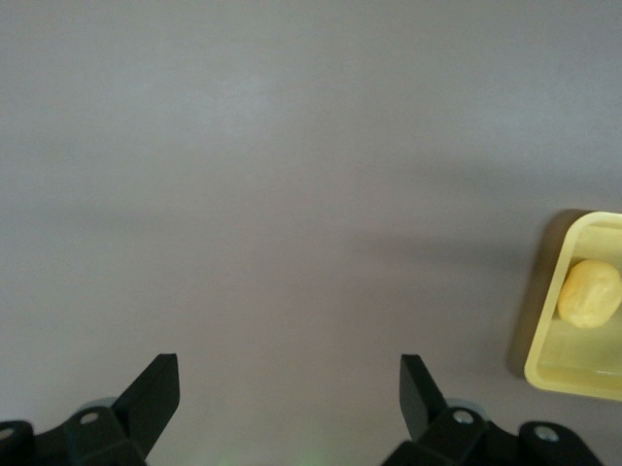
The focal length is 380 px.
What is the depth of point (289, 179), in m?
0.510
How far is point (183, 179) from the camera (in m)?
0.525
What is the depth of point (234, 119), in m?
0.497
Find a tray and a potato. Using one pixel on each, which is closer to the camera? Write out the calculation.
Tray: at (573, 374), depth ≈ 54.0 cm
Potato: at (590, 291), depth ≈ 46.9 cm
Compare the depths: 46.9 < 54.0
Closer to the camera: potato
